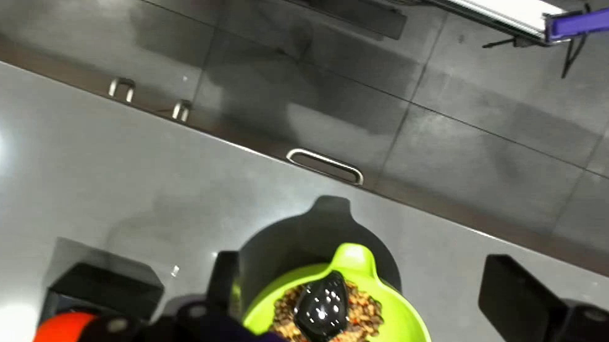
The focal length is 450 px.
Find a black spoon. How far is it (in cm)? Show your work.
Pixel: (321, 307)
Edges: (301, 331), (348, 304)
Size in the image = sqrt((348 - 301)^2 + (331 - 304)^2) = 54 px
Real size ≈ 5.6 cm
Depth = focal length * real size / size in the image = 450 * 5.6 / 54 = 46.7 cm
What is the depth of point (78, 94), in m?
0.432
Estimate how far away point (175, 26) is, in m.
1.210
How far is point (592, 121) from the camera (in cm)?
129.3
